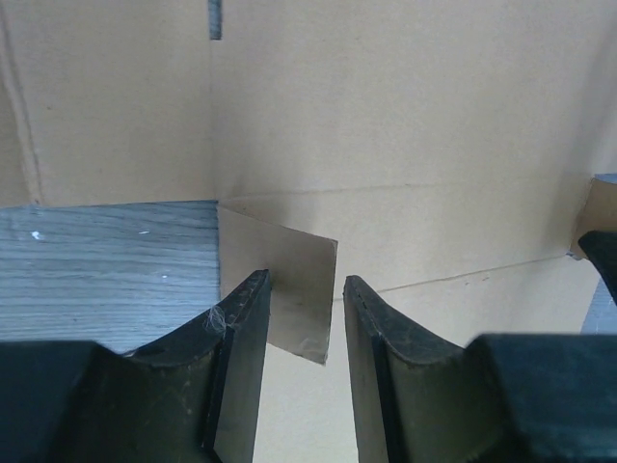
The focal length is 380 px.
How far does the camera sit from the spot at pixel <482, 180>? 8.6 inches
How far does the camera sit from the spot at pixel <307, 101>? 6.2 inches
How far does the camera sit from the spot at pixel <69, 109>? 5.0 inches
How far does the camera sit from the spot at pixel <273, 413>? 8.6 inches
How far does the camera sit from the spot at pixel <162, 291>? 6.4 inches
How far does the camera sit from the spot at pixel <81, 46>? 4.8 inches
